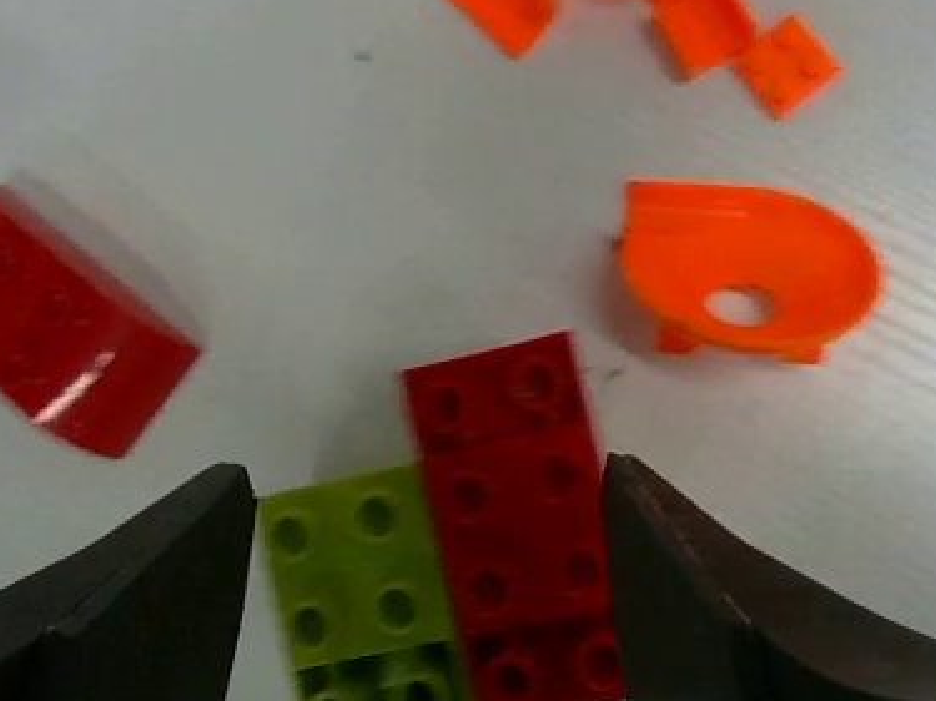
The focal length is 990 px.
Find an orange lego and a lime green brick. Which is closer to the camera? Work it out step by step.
Orange lego: at (700, 245), depth ≈ 19.8 cm
Lime green brick: at (350, 547), depth ≈ 17.2 cm
Compare the depths: 17.2 < 19.8
Closer: lime green brick
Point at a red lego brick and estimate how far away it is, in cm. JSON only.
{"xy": [68, 345], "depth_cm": 20.5}
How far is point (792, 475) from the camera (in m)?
0.199
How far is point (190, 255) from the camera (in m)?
0.221
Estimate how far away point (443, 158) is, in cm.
21.2
